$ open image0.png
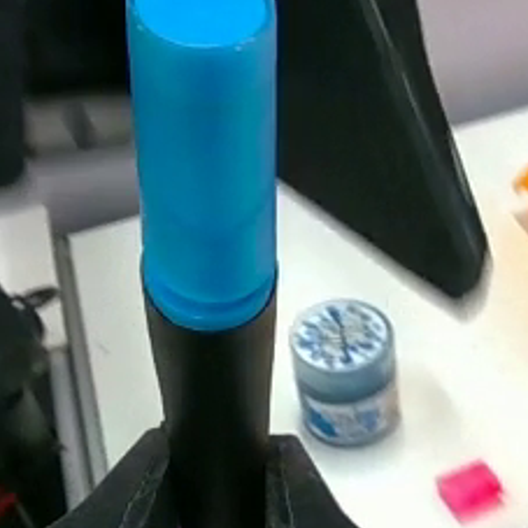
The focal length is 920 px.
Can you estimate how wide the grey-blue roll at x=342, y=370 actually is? 6.3 cm
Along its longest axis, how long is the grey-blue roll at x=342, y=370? 9.4 cm
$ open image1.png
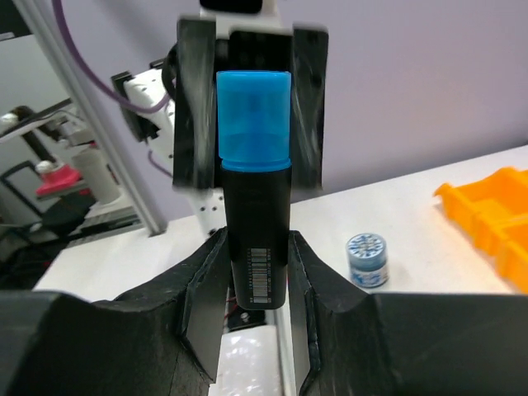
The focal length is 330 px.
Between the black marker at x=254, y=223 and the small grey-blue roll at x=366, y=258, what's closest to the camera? the black marker
